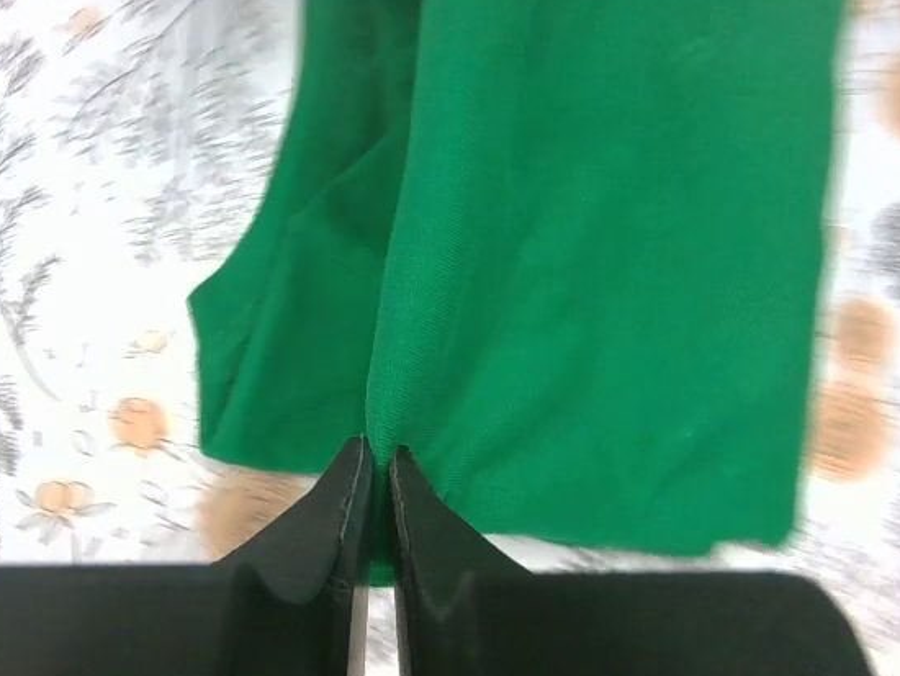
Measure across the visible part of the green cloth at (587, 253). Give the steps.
Actual span ≈ 21.5 cm
Edge pixels: (252, 225), (818, 273)
Span in the image = √((818 − 252)² + (273 − 225)²) = 568 px
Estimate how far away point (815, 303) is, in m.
0.25
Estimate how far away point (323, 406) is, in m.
0.21
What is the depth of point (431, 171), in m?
0.18
